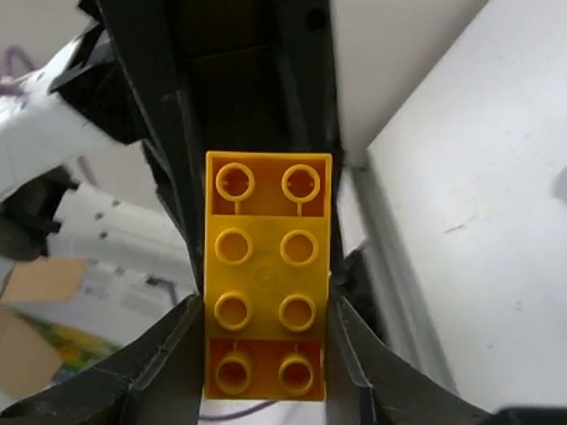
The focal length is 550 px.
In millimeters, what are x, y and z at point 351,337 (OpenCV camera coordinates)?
(14, 25, 109)

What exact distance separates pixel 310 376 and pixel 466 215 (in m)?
0.452

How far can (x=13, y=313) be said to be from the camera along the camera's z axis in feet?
2.344

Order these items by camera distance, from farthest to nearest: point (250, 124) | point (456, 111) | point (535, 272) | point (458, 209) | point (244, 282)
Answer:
point (456, 111)
point (458, 209)
point (535, 272)
point (250, 124)
point (244, 282)

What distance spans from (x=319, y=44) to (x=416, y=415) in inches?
5.59

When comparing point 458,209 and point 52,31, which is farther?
point 52,31

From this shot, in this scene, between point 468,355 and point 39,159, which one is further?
point 468,355

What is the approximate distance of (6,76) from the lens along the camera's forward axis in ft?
2.276

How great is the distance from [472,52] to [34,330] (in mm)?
662

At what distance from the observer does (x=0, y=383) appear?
2.653 feet

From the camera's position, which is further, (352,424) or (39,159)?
(39,159)

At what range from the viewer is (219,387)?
0.133 meters

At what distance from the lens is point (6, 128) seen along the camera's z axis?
1.247 ft

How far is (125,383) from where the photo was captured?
8.5 centimetres

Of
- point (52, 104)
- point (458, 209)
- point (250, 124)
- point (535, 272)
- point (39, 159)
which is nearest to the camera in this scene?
point (250, 124)

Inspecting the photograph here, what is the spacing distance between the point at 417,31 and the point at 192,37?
58.8 centimetres

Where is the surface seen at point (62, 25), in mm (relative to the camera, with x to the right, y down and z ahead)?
(-269, -227, 679)

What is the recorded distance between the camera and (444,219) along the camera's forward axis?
0.574 m

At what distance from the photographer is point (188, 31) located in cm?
20.4

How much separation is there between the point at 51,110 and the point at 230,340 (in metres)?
0.267

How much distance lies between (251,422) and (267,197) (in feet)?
2.182

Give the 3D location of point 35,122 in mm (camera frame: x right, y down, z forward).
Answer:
(-163, -59, 364)

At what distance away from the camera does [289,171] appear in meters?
0.136
